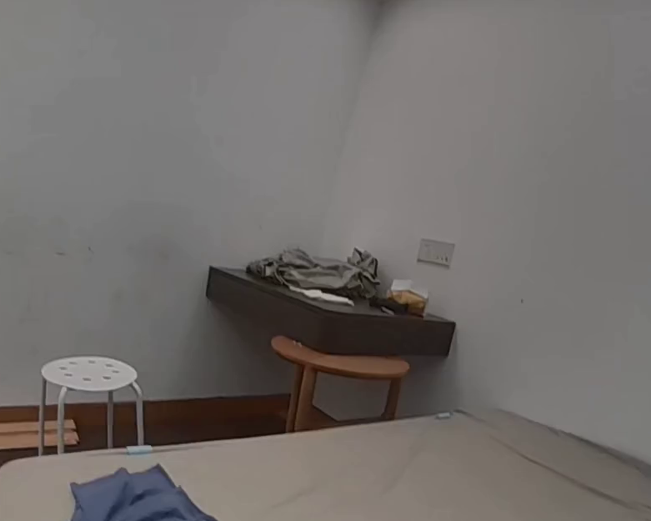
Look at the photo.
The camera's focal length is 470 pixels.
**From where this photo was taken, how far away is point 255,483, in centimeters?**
approximately 78.3 cm

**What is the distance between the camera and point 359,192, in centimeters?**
approximately 230.4 cm

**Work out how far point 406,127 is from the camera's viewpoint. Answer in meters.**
approximately 2.125 m

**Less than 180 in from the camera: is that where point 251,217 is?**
yes

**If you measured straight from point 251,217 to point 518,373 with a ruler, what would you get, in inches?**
approximately 54.4 in

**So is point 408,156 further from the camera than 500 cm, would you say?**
no

